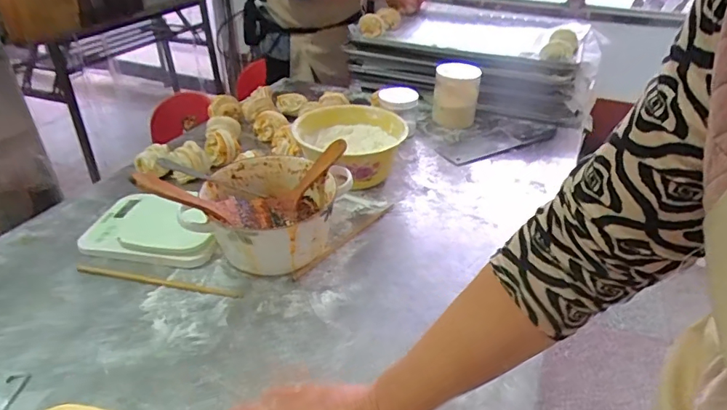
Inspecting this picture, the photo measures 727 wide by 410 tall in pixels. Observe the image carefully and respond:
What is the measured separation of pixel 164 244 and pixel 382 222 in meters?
0.327

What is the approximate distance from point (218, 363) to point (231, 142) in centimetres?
49.8

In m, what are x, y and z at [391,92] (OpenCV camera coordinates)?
(0.060, -0.238, 1.026)

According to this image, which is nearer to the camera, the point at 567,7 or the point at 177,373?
the point at 177,373

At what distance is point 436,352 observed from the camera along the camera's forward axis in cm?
43.8

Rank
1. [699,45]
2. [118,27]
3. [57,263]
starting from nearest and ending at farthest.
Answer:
[699,45], [57,263], [118,27]

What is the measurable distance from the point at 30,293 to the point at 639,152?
724 millimetres

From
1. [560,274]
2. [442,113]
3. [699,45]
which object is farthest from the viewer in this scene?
[442,113]

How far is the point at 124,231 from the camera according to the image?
2.363 ft

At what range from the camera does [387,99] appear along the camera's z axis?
102.2cm

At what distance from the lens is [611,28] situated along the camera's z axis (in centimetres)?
225.0

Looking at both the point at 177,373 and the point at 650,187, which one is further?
the point at 177,373

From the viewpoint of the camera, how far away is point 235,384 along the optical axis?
21.36 inches

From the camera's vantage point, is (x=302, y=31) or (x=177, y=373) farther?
(x=302, y=31)

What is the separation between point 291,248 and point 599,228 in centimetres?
41.7

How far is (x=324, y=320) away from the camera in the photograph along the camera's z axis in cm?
61.8

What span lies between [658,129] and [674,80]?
2.8cm

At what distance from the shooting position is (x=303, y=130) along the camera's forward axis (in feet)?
2.893

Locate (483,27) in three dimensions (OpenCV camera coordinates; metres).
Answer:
(0.344, -0.511, 1.384)

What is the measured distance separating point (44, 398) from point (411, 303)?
422mm

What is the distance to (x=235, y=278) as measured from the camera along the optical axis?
0.688m

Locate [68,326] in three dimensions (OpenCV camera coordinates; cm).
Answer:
(-36.4, 14.9, 61.4)

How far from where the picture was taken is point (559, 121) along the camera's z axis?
1.147 metres
